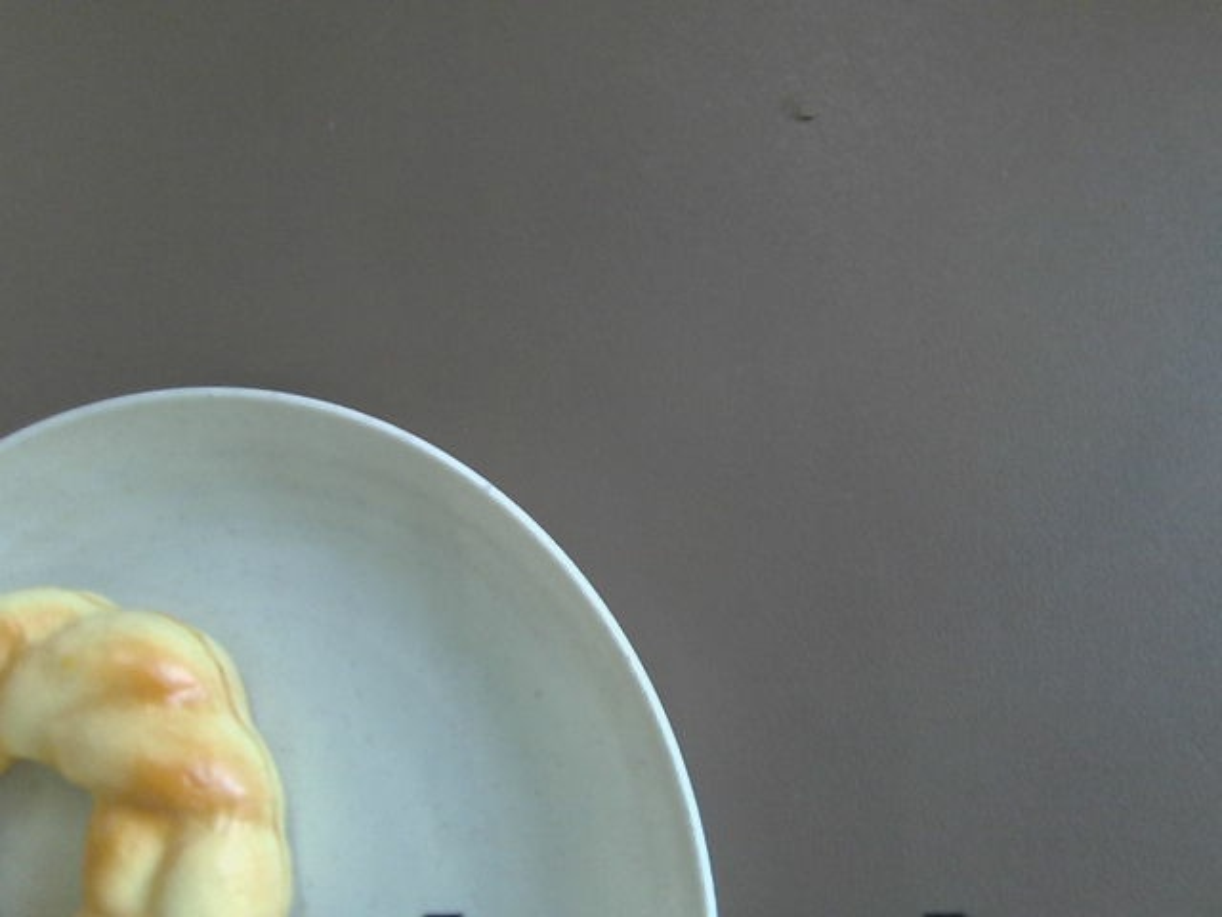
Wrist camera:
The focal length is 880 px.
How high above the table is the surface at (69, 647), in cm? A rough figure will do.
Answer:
3
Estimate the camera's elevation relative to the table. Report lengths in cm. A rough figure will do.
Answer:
19
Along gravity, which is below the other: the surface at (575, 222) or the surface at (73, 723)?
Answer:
surface at (575, 222)
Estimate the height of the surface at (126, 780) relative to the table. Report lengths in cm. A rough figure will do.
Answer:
3
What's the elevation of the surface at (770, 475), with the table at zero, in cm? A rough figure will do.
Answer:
0
